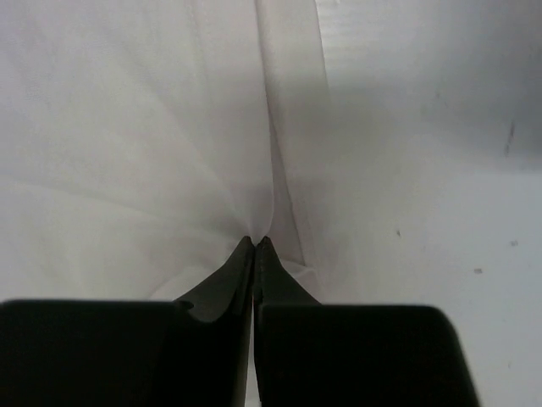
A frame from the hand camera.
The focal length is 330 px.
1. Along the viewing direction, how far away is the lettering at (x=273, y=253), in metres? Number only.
no lettering in this image
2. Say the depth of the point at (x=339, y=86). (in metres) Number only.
0.141
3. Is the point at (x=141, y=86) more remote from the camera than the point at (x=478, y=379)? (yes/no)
no
